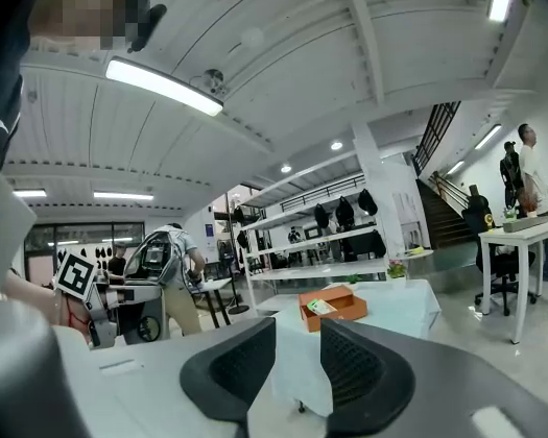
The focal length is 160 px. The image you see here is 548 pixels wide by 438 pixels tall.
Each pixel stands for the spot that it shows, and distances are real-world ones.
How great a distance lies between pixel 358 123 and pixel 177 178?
3.543m

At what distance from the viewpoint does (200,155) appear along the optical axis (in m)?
2.731

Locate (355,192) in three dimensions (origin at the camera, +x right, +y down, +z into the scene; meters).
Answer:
(0.829, -0.292, 1.500)

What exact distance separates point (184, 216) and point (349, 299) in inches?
214.97

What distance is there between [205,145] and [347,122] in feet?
7.437

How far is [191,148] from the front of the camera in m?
2.476

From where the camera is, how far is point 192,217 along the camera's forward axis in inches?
205.28

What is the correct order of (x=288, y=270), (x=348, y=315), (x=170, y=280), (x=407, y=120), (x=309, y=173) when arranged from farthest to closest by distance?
(x=407, y=120) > (x=288, y=270) > (x=309, y=173) > (x=170, y=280) > (x=348, y=315)

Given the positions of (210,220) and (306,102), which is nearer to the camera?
(306,102)

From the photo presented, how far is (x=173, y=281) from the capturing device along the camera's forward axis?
960 mm

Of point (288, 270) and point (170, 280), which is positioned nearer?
point (170, 280)

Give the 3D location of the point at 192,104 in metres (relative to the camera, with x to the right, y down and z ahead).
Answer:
(-0.840, -1.167, 1.386)

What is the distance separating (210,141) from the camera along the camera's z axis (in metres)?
2.432

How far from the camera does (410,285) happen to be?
0.587m

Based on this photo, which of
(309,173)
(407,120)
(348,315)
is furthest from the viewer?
(407,120)

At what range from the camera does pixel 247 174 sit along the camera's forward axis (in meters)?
3.250

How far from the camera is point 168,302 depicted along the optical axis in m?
0.925

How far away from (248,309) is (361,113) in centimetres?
381.2

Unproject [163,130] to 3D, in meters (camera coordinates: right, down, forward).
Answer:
(-1.577, -1.272, 1.929)

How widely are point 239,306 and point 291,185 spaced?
254.4 centimetres

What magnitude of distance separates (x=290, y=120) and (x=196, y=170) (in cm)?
206.0

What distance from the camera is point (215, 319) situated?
4.640 ft

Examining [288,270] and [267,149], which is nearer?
[288,270]
